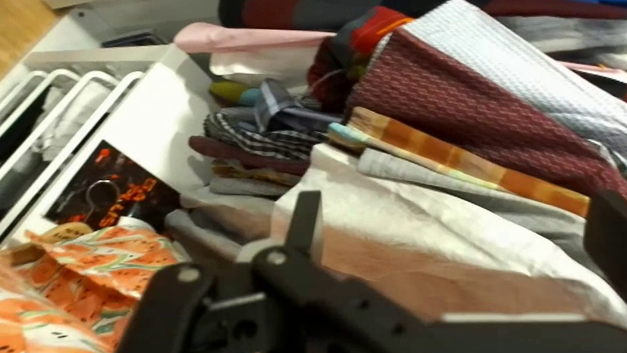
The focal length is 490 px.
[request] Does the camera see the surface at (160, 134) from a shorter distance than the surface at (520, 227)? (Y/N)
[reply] N.
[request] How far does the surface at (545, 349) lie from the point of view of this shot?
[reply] Somewhere near 86 mm.
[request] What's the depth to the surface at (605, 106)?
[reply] 397 mm or so.
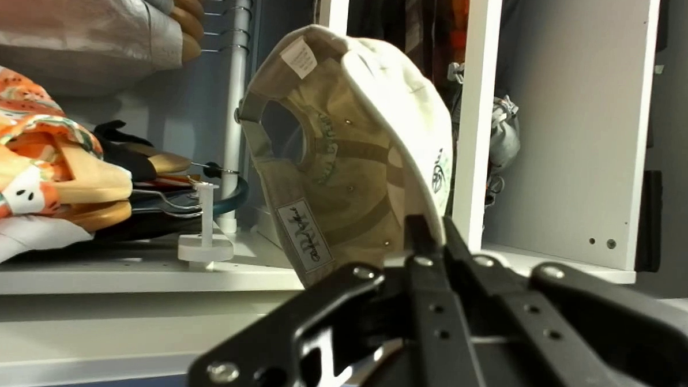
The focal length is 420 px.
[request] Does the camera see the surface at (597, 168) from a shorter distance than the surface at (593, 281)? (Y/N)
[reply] N.
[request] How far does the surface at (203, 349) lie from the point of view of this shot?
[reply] Somewhere near 285 mm.
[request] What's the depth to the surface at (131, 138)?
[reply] 690 mm or so.
